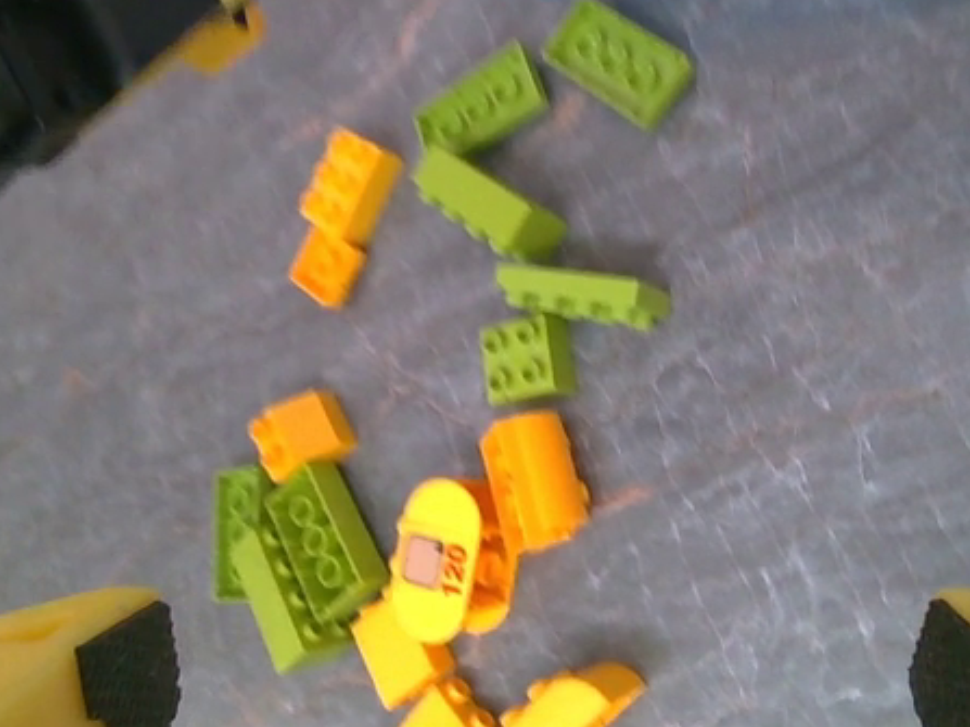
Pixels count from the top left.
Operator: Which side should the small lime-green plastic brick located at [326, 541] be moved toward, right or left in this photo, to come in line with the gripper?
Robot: right
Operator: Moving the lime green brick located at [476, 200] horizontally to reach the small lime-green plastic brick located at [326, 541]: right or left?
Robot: left
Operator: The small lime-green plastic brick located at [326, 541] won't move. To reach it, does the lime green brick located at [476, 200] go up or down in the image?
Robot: down
